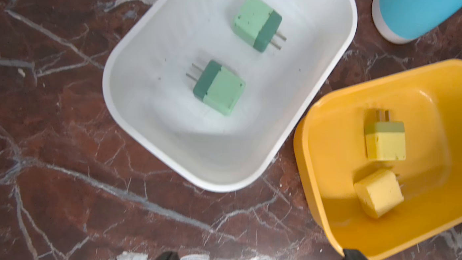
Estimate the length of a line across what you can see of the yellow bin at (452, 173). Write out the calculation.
Physical span: about 16.3 cm
Edges: (379, 78), (426, 238)
Span in pixels = sqrt((426 - 379)^2 + (238 - 78)^2) = 167 px
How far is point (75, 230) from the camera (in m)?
0.229
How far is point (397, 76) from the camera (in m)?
0.239
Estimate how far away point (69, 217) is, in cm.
22.9
